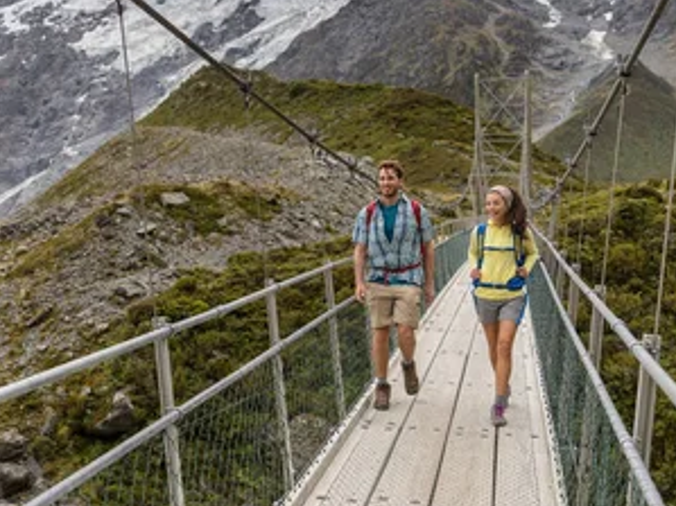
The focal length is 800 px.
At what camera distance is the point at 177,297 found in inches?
532

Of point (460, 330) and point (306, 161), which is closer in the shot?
point (460, 330)

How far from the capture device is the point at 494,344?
6.16m

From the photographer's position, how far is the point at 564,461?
5.25m

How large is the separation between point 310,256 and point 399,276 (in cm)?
1282

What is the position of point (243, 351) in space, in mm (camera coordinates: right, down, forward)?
(-1430, 1466, 11897)

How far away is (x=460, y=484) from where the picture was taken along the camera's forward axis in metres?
5.07

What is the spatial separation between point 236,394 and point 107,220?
1315 cm

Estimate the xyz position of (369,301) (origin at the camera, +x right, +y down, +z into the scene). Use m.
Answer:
(0.22, 0.36, 6.06)

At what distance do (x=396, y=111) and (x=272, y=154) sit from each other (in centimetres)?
2967

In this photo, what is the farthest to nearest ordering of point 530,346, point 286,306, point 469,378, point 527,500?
point 286,306
point 530,346
point 469,378
point 527,500

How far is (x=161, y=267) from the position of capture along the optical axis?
15.8 m

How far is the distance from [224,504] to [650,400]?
534 cm

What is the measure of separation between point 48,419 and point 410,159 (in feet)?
155

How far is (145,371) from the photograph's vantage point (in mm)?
10484

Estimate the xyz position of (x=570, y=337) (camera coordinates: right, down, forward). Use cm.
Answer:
(136, 50, 507)

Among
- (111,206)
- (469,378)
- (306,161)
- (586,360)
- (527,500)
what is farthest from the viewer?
(306,161)

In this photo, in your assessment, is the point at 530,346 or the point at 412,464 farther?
the point at 530,346

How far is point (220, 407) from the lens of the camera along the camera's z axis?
13.5ft

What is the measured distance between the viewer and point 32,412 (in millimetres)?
9929

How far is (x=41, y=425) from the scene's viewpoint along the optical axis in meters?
9.57

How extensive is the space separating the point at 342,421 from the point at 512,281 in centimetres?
162

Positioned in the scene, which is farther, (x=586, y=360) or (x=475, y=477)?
(x=475, y=477)
